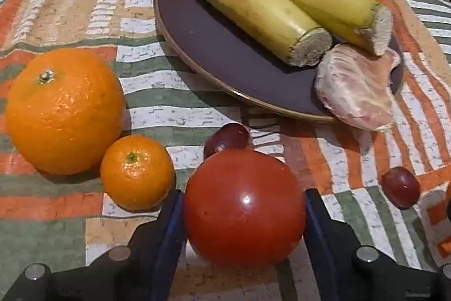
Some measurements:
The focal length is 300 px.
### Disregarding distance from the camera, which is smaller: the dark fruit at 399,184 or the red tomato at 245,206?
dark fruit

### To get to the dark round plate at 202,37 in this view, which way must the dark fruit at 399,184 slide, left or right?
left

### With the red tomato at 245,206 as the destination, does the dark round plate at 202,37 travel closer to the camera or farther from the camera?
closer

